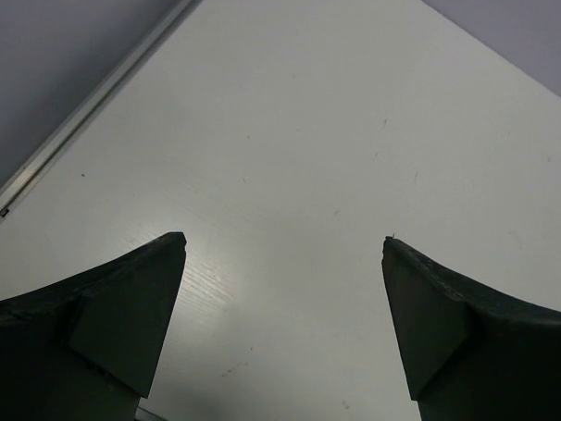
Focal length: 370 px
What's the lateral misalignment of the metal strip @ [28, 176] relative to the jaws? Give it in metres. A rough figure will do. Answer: 0.27 to the left
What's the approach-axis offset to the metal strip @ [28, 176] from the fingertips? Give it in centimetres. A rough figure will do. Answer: 17
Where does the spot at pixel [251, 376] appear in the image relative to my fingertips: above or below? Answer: below
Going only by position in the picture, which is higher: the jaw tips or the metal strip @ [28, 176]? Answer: the metal strip @ [28, 176]
